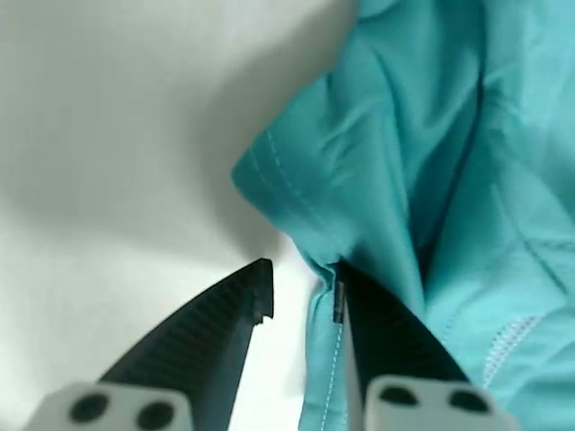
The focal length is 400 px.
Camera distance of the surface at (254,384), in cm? 14.1 cm
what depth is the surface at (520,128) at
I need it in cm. 10.1 cm
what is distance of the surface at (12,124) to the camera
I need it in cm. 9.8 cm
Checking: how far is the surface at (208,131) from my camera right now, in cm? 9.7 cm
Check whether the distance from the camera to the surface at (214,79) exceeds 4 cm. yep
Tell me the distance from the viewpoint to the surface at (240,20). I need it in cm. 8.5 cm
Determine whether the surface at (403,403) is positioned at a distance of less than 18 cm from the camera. yep
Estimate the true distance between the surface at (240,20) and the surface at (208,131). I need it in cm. 2.6 cm
